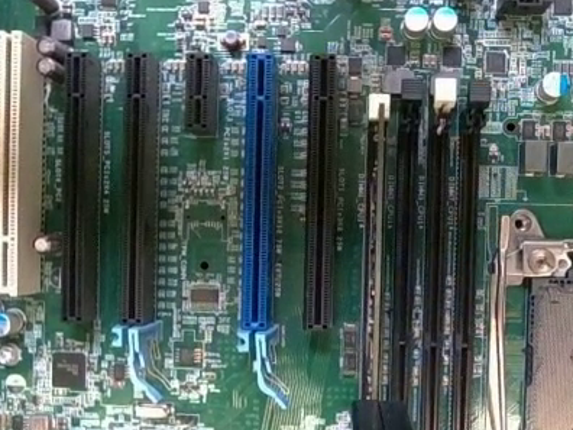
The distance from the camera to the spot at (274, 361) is nineteen centimetres.
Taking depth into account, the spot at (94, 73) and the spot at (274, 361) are eleven centimetres apart.
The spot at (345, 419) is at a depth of nineteen centimetres.
